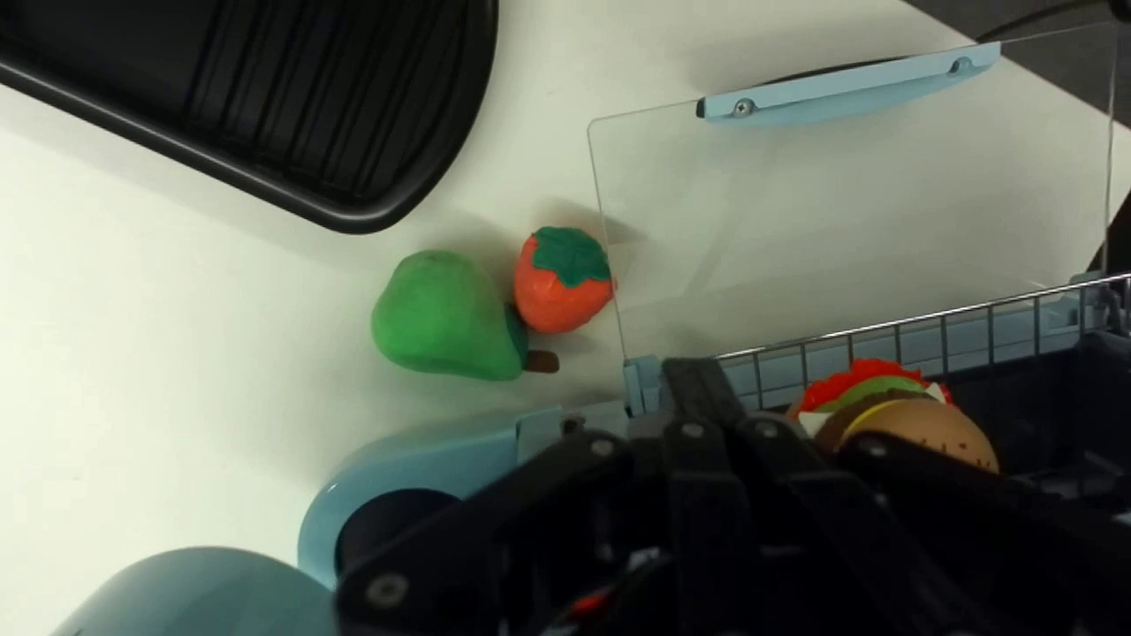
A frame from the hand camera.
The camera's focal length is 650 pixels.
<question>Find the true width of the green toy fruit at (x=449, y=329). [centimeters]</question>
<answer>About 7.2 cm</answer>
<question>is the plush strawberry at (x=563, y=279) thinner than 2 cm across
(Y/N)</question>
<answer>N</answer>
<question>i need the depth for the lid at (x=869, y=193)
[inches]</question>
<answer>About 13.9 in</answer>
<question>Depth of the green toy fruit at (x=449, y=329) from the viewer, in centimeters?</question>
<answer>About 30.3 cm</answer>
